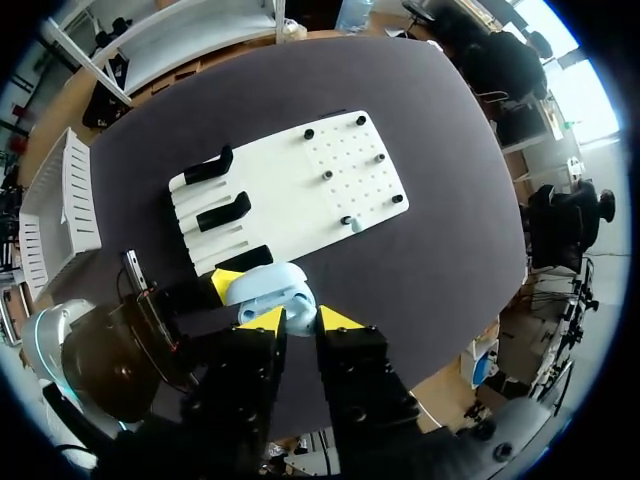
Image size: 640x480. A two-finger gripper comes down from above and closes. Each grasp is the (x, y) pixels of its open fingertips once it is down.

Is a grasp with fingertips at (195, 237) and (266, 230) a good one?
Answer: No

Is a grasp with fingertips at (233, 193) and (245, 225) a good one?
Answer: Yes

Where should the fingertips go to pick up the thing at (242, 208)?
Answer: [[221, 198], [233, 231]]

